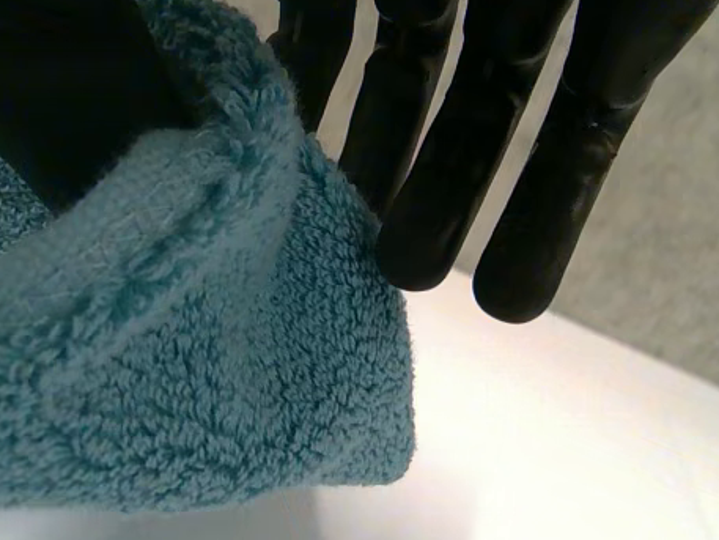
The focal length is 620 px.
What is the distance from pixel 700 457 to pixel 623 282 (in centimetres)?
24.5

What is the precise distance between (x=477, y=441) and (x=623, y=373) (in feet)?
0.96

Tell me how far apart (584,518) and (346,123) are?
1.684 ft

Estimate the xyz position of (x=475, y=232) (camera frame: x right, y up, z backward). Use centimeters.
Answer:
(12.9, 4.2, -70.6)

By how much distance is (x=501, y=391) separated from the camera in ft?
1.45

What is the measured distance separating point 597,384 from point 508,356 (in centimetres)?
8.7

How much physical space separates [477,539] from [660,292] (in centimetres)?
47.7

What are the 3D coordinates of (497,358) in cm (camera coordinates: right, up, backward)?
(11.1, -7.1, -50.2)

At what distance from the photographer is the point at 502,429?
38.9 cm

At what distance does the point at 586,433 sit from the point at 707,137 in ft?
1.19

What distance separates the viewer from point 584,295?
69.3cm

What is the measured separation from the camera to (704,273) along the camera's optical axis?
655 millimetres

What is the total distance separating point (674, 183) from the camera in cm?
64.5

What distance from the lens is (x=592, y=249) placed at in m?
0.68

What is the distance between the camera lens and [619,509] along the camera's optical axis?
1.152 ft

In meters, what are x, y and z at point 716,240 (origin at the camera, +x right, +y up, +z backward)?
(0.360, 0.030, -0.646)

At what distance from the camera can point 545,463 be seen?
0.37 meters

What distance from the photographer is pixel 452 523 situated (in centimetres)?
29.0
